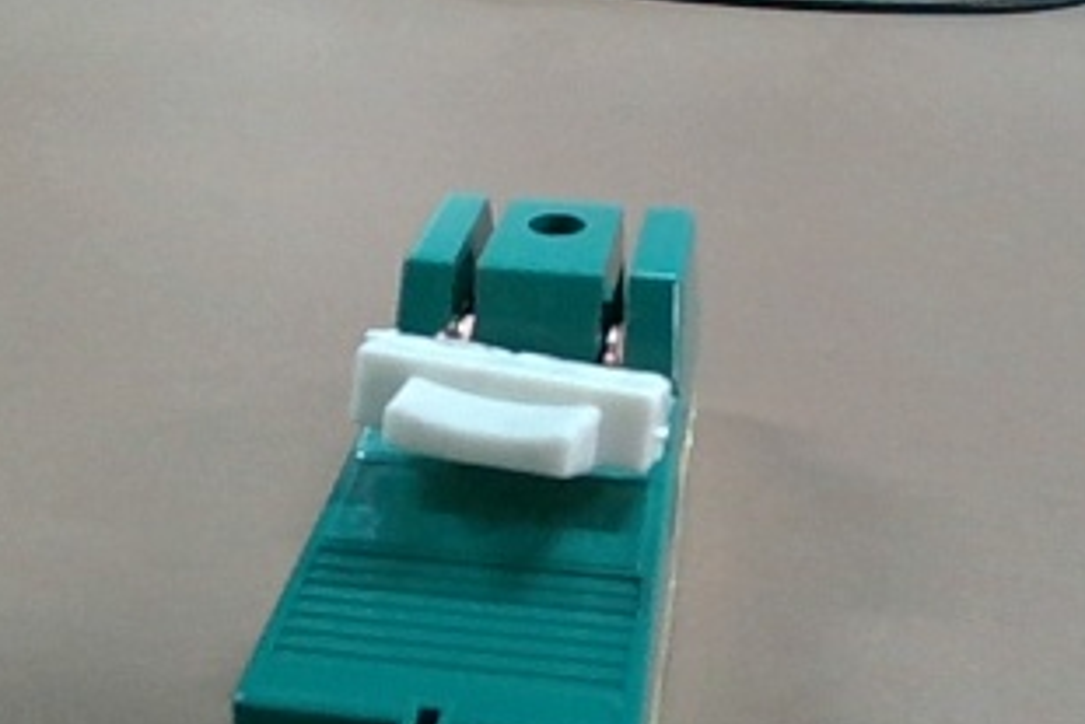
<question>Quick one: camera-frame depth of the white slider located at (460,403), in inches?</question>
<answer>6.3</answer>
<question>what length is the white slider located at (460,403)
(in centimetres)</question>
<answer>3.9</answer>
